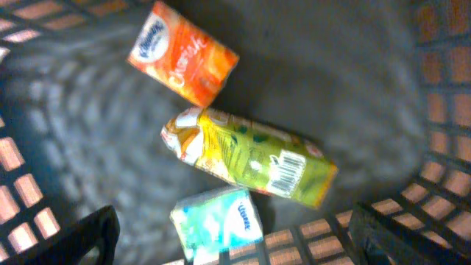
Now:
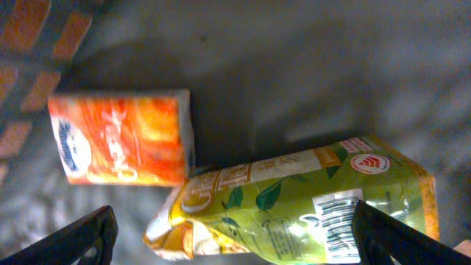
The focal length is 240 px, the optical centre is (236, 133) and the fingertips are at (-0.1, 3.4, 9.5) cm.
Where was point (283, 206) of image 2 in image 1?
[265, 146]
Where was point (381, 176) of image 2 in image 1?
[317, 158]
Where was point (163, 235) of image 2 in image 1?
[185, 127]
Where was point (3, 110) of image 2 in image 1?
out of view
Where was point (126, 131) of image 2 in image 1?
[198, 56]
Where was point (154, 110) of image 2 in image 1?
[223, 56]
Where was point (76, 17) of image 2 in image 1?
out of view
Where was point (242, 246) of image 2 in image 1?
[218, 161]
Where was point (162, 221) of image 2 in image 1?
[191, 118]
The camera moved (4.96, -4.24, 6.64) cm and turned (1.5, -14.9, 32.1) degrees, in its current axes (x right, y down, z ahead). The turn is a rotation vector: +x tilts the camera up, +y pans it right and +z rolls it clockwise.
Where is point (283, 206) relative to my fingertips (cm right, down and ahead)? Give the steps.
In image 1: (265, 146)
Lens distortion: small
With the camera's turn undone = (265, 146) rotated by (-1.5, 14.9, -32.1) degrees = (333, 117)
Disparity in y = 117 - 206 = -89 px
Pixels from centre = 117 - 133 = -16 px
Depth = (focal length * move down - pixels from centre * move ahead) / disparity = (240 * (-4.24) - (-16) * 6.64) / (-89) = (-1017.6 - (-106.24)) / (-89) = -911.36 / (-89) = 10.2 cm
Right of the camera = (x - centre x) * depth / focal length = (283 - 236) * 10.2 / 240 = 2.0 cm
Down from the camera = (y - centre y) * depth / focal length = (206 - 133) * 10.2 / 240 = 3.1 cm
Offset = (right, down, depth) - fingertips = (2.0, 3.1, 10.2) - (-0.1, 3.4, 9.5) = (2.1, -0.3, 0.7) cm
Between the fingers? maybe
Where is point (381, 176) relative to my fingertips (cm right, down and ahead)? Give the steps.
In image 1: (317, 158)
Lens distortion: small
With the camera's turn undone = (317, 158) rotated by (-1.5, 14.9, -32.1) degrees = (395, 96)
Disparity in y = 96 - 176 = -80 px
Pixels from centre = 96 - 133 = -37 px
Depth = (focal length * move down - pixels from centre * move ahead) / disparity = (240 * (-4.24) - (-37) * 6.64) / (-80) = (-1017.6 - (-245.68)) / (-80) = -771.92 / (-80) = 9.6 cm
Right of the camera = (x - centre x) * depth / focal length = (381 - 236) * 9.6 / 240 = 5.8 cm
Down from the camera = (y - centre y) * depth / focal length = (176 - 133) * 9.6 / 240 = 1.7 cm
Offset = (right, down, depth) - fingertips = (5.8, 1.7, 9.6) - (-0.1, 3.4, 9.5) = (5.9, -1.7, 0.1) cm
Between the fingers? no
